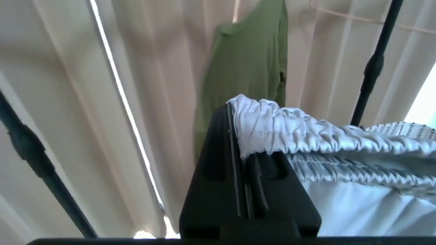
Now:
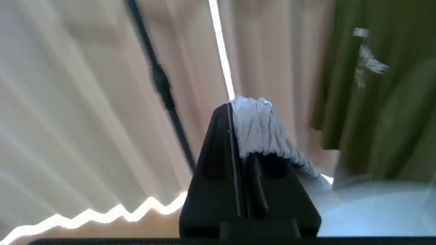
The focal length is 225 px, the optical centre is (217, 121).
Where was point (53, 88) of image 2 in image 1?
out of view
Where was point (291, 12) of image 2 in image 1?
[193, 56]
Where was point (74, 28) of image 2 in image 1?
out of view
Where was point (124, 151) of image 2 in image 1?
[1, 213]
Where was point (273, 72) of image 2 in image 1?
[182, 112]
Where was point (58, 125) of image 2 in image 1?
out of view
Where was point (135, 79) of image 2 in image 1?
hidden
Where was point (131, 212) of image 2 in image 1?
out of view
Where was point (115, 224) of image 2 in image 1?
out of view
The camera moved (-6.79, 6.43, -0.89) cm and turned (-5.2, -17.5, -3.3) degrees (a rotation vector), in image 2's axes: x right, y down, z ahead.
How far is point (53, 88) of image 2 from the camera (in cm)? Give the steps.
Match in image 1: out of view, so can't triangulate
Estimated depth: about 70.3 cm
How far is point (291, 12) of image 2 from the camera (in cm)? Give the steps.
Match in image 1: (193, 56)
Lens distortion: small
Without the rotation = (193, 56) rotated by (5.2, 17.5, 3.3) degrees = (267, 32)
Disparity in x = 267 - 291 = -24 px
Pixels from centre = 267 - 217 = 50 px
Depth = (focal length * move right - pixels from centre * move ahead) / disparity = (225 * (-6.79) - 50 * (-0.89)) / (-24) = (-1527.75 - (-44.5)) / (-24) = -1483.25 / (-24) = 61.8 cm
